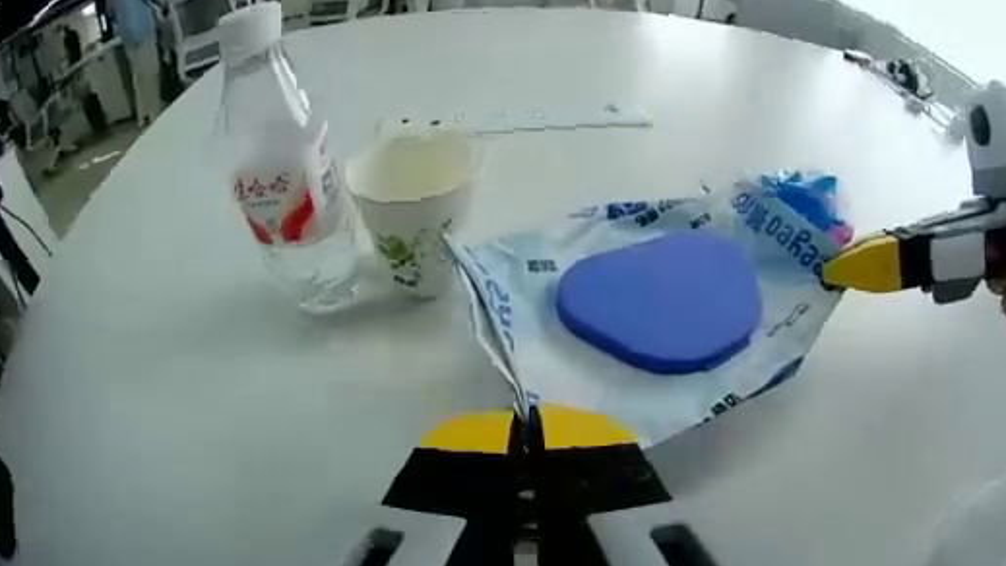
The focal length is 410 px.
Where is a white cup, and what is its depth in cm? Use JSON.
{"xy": [411, 181], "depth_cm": 21.6}
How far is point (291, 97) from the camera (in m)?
0.16
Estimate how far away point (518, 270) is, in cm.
16.4
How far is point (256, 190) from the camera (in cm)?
16.1
